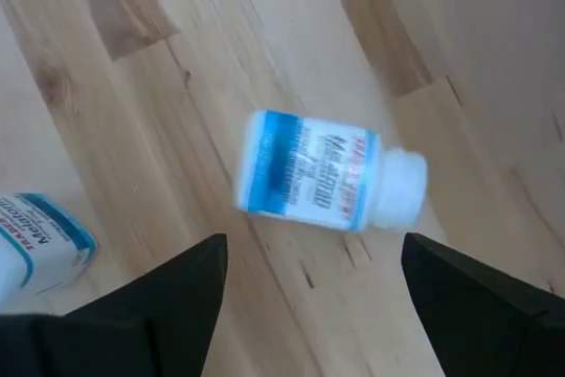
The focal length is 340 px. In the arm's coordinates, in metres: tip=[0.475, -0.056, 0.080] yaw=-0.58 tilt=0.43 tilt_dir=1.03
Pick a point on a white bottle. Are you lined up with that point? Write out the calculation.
White bottle: at (20, 245)
Where the gripper would land: (308, 234)
Error right in the image ≈ -0.120 m
Error up in the image ≈ -0.002 m
Image right, in the arm's axes = (cos(yaw), sin(yaw)) = (cos(-0.58), sin(-0.58)) = (0.836, -0.548)
Image up, in the arm's axes = (-sin(yaw), cos(yaw)) = (0.548, 0.836)
Move = error right × image right + error up × image up = -0.120 × (0.836, -0.548) + (-0.002) × (0.548, 0.836) = (-0.101, 0.064) m
Target = tip + move = (0.475, -0.056) + (-0.101, 0.064) = (0.374, 0.008) m
Length of the move = √((-0.101)² + 0.064²) = 0.120 m
Lined up (within 0.02 m)? 0.120 ≥ 0.02, so no
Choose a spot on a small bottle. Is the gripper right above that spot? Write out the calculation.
Small bottle: at (319, 178)
Where the gripper would land: (308, 234)
Error right in the image ≈ 0.004 m
Error up in the image ≈ 0.027 m
Image right, in the arm's axes = (cos(yaw), sin(yaw)) = (cos(-0.58), sin(-0.58)) = (0.836, -0.548)
Image up, in the arm's axes = (-sin(yaw), cos(yaw)) = (0.548, 0.836)
Move = error right × image right + error up × image up = 0.004 × (0.836, -0.548) + 0.027 × (0.548, 0.836) = (0.018, 0.020) m
Target = tip + move = (0.475, -0.056) + (0.018, 0.020) = (0.493, -0.036) m
Length of the move = √(0.018² + 0.020²) = 0.027 m
Lined up (within 0.02 m)? 0.027 ≥ 0.02, so no
